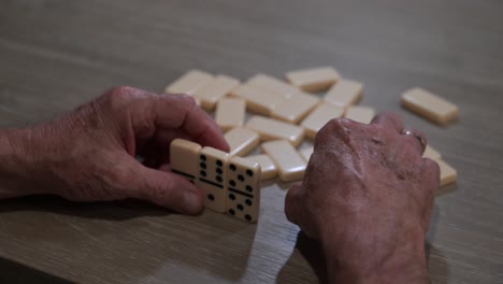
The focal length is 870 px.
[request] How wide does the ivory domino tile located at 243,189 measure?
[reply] 2.4 cm.
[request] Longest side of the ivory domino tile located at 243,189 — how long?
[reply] 4.7 cm.
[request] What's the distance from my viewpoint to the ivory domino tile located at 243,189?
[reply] 63.8 cm.
